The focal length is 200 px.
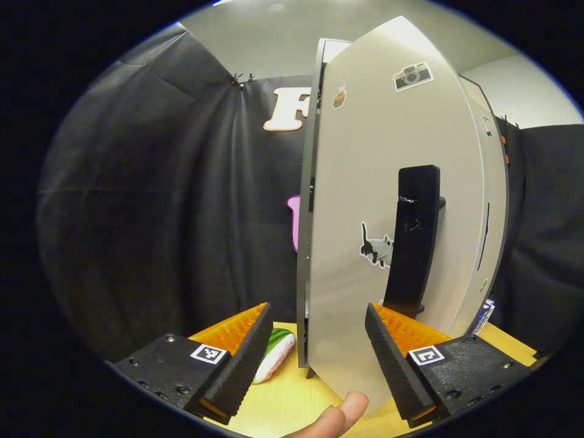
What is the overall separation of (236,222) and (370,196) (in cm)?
77.4

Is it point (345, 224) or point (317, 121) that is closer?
point (345, 224)

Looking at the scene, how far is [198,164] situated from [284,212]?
44.3 cm

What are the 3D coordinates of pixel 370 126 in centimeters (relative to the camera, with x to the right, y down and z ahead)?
(8.6, -12.2, 18.5)

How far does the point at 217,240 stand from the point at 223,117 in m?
0.683

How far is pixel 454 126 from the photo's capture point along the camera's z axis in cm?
9.4

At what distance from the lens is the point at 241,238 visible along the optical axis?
2.942ft

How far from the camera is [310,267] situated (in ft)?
1.012

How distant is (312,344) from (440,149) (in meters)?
0.417

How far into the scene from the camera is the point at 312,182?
0.984 ft

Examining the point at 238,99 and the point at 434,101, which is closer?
the point at 434,101

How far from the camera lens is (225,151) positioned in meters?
0.867

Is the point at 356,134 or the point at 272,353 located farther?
the point at 272,353

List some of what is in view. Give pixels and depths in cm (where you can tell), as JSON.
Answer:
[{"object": "green-striped toy", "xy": [274, 359], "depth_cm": 39.0}, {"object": "black handle", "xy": [412, 236]}, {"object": "black-and-white cat sticker", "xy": [375, 246]}]

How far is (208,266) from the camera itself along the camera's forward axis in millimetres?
745

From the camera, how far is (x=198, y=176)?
698 millimetres

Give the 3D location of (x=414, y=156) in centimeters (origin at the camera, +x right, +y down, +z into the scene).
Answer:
(10.5, -6.4, 13.7)

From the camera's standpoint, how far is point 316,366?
308mm
